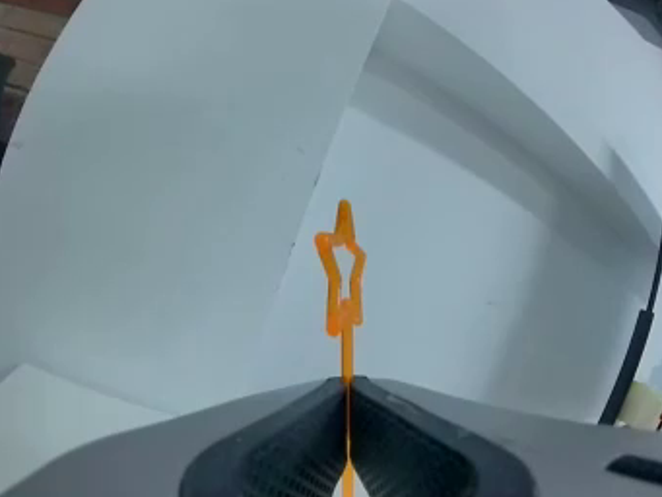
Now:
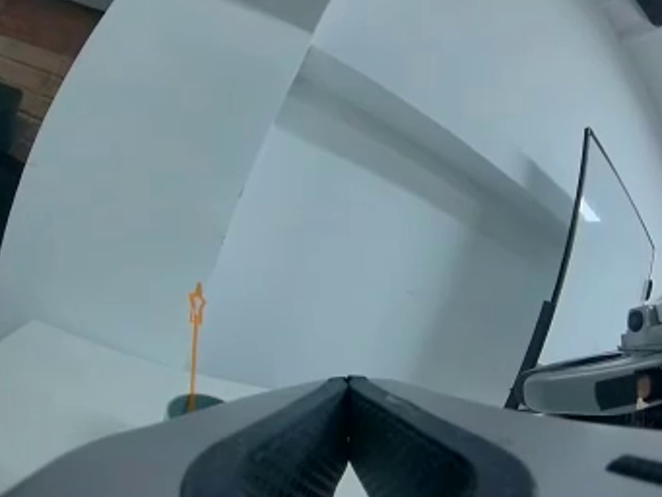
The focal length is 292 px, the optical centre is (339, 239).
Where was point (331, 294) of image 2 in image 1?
[405, 309]
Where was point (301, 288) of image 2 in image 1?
[372, 304]
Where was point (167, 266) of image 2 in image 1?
[212, 291]
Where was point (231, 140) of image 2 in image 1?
[301, 108]
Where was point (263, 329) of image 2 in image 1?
[325, 355]
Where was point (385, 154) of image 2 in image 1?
[463, 139]
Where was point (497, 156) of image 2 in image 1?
[587, 143]
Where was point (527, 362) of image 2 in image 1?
[622, 378]
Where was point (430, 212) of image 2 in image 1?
[510, 208]
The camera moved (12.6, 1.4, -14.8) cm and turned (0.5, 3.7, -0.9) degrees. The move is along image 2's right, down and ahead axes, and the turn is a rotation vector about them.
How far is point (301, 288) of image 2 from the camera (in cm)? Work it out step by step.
Match in image 1: (372, 304)
Lens distortion: small
Without the rotation = (372, 304) rotated by (-0.5, -3.7, 0.9) degrees = (352, 307)
Shift in x = 352 - 301 = 51 px
Pixels from centre = 352 - 339 = 13 px
Depth = (focal length * move right - pixels from centre * move ahead) / shift = (292 * 12.6 - 13 * (-14.8)) / 51 = (3679.2 - (-192.4)) / 51 = 3871.6 / 51 = 75.9 cm
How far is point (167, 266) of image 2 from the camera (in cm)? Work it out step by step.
Match in image 1: (212, 291)
Lens distortion: too large to triangulate
Depth by eye: about 46.9 cm
